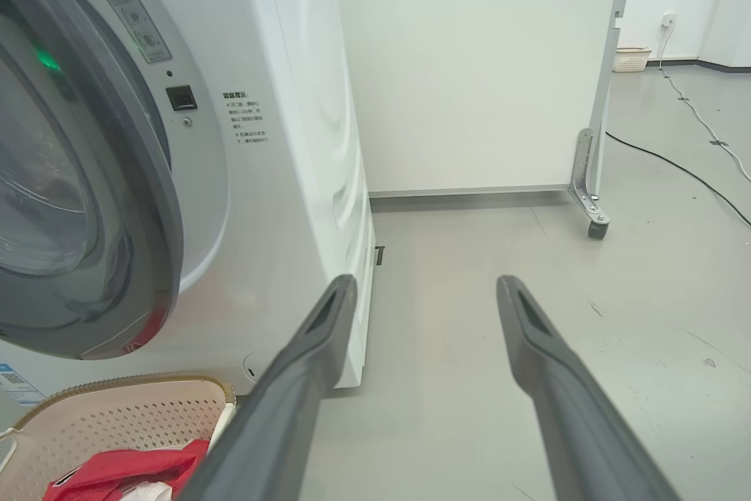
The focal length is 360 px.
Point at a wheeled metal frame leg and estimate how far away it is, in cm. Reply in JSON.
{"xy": [579, 192], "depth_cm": 96.8}
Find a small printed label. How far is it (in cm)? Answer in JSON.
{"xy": [245, 113], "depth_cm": 30.5}
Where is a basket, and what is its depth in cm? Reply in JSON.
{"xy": [154, 411], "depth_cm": 47.3}
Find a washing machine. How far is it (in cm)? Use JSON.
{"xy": [160, 223], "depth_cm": 26.5}
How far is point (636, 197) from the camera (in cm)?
104.7
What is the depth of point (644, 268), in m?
0.786
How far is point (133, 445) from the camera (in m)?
0.492
